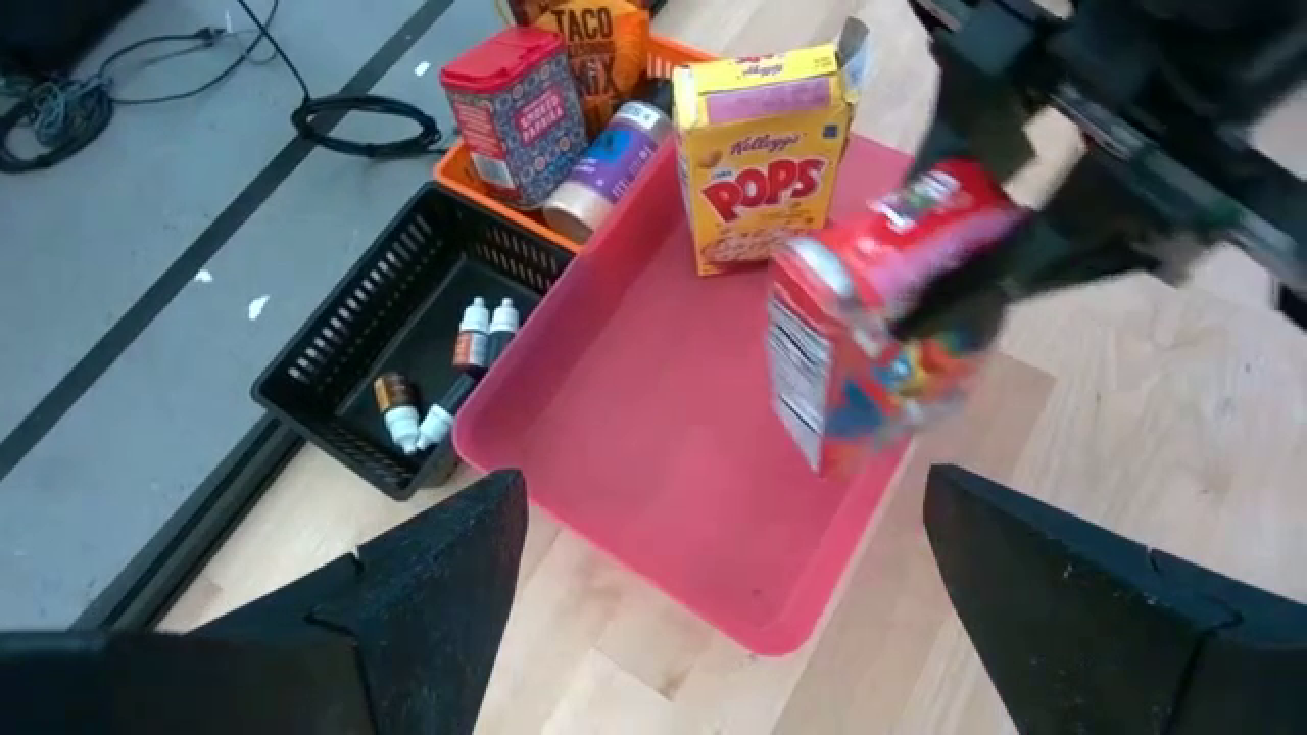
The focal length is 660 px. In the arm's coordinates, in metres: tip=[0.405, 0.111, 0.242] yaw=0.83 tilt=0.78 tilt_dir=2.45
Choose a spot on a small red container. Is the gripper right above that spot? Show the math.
Small red container: pixel (511, 119)
Where the gripper would land: (707, 616)
Gap right in the image ≈ -0.098 m
Gap up in the image ≈ 0.246 m
Image right, in the arm's axes = (cos(yaw), sin(yaw)) = (cos(0.83), sin(0.83)) = (0.675, 0.738)
Image up, in the arm's axes = (-sin(yaw), cos(yaw)) = (-0.738, 0.675)
Move = gap right × image right + gap up × image up = -0.098 × (0.675, 0.738) + 0.246 × (-0.738, 0.675) = (-0.248, 0.094) m
Goal = tip + move = (0.405, 0.111) + (-0.248, 0.094) = (0.157, 0.205) m
Distance to move = √((-0.248)² + 0.094²) = 0.265 m
Lined up (within 0.02 m)? 0.265 ≥ 0.02, so no
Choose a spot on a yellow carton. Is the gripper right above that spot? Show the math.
Yellow carton: pixel (760, 158)
Where the gripper would land: (707, 616)
Gap right in the image ≈ 0.031 m
Gap up in the image ≈ 0.193 m
Image right, in the arm's axes = (cos(yaw), sin(yaw)) = (cos(0.83), sin(0.83)) = (0.675, 0.738)
Image up, in the arm's axes = (-sin(yaw), cos(yaw)) = (-0.738, 0.675)
Move = gap right × image right + gap up × image up = 0.031 × (0.675, 0.738) + 0.193 × (-0.738, 0.675) = (-0.122, 0.153) m
Goal = tip + move = (0.405, 0.111) + (-0.122, 0.153) = (0.283, 0.264) m
Distance to move = √((-0.122)² + 0.153²) = 0.196 m
Lined up (within 0.02 m)? 0.196 ≥ 0.02, so no
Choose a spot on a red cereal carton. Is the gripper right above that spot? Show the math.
Red cereal carton: pixel (881, 309)
Where the gripper would land: (707, 616)
Gap right in the image ≈ 0.050 m
Gap up in the image ≈ 0.066 m
Image right, in the arm's axes = (cos(yaw), sin(yaw)) = (cos(0.83), sin(0.83)) = (0.675, 0.738)
Image up, in the arm's axes = (-sin(yaw), cos(yaw)) = (-0.738, 0.675)
Move = gap right × image right + gap up × image up = 0.050 × (0.675, 0.738) + 0.066 × (-0.738, 0.675) = (-0.015, 0.081) m
Goal = tip + move = (0.405, 0.111) + (-0.015, 0.081) = (0.390, 0.192) m
Distance to move = √((-0.015)² + 0.081²) = 0.082 m
Lined up (within 0.02 m)? 0.082 ≥ 0.02, so no
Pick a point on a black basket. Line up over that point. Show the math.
Black basket: pixel (378, 368)
Where the gripper would land: (707, 616)
Gap right in the image ≈ -0.191 m
Gap up in the image ≈ 0.141 m
Image right, in the arm's axes = (cos(yaw), sin(yaw)) = (cos(0.83), sin(0.83)) = (0.675, 0.738)
Image up, in the arm's axes = (-sin(yaw), cos(yaw)) = (-0.738, 0.675)
Move = gap right × image right + gap up × image up = -0.191 × (0.675, 0.738) + 0.141 × (-0.738, 0.675) = (-0.233, -0.046) m
Goal = tip + move = (0.405, 0.111) + (-0.233, -0.046) = (0.172, 0.065) m
Distance to move = √((-0.233)² + (-0.046)²) = 0.237 m
Lined up already (within 0.02 m)? 0.237 ≥ 0.02, so no
